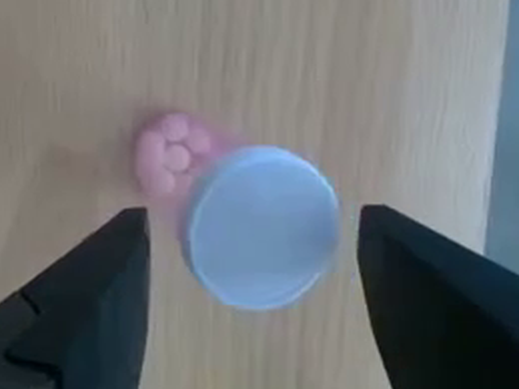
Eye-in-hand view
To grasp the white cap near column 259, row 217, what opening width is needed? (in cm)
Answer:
2.6cm
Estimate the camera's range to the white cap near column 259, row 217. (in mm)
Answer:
105mm
